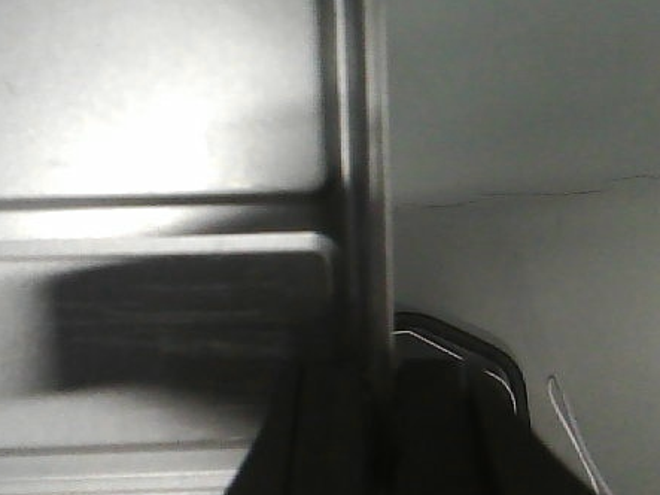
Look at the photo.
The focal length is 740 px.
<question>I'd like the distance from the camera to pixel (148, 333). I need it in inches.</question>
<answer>5in</answer>
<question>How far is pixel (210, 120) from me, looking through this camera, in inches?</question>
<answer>5in</answer>
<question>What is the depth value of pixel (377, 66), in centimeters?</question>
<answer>12cm</answer>
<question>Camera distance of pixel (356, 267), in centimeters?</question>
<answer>12cm</answer>
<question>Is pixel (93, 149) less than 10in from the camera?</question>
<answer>yes</answer>
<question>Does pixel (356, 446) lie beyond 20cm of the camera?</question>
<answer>no</answer>
